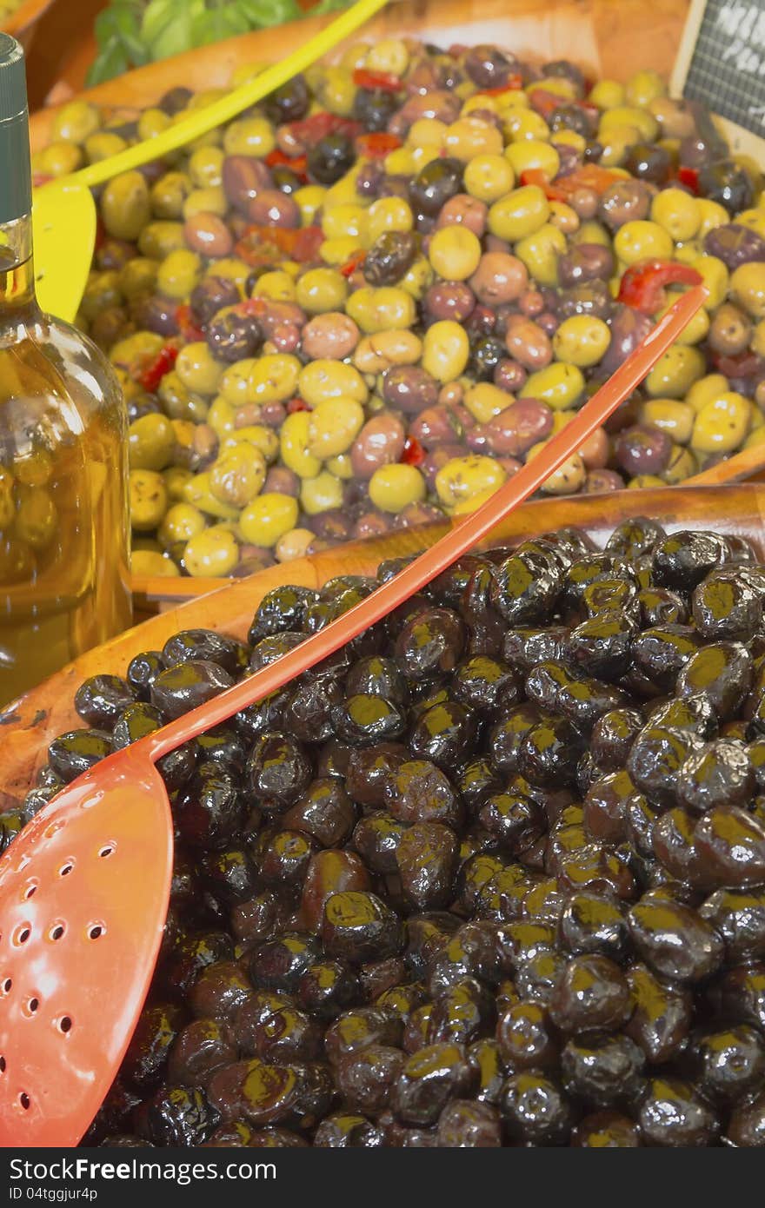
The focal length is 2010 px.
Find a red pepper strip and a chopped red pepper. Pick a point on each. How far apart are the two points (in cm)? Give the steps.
Red pepper strip: at (278, 244), depth ≈ 79.3 cm
Chopped red pepper: at (572, 182), depth ≈ 76.1 cm
Offset in the image plane ≈ 11.4 cm
Depth offset = 79.3 - 76.1 = 3.2 cm
Distance = √(offset in the image plane² + depth offset²) = √(11.4² + 3.2²) = 11.8 cm
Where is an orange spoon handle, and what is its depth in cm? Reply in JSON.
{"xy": [443, 546], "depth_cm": 55.9}
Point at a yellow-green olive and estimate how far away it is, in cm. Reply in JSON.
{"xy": [468, 477], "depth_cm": 68.8}
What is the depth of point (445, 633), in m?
0.535
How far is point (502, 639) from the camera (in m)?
0.538
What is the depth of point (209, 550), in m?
0.712
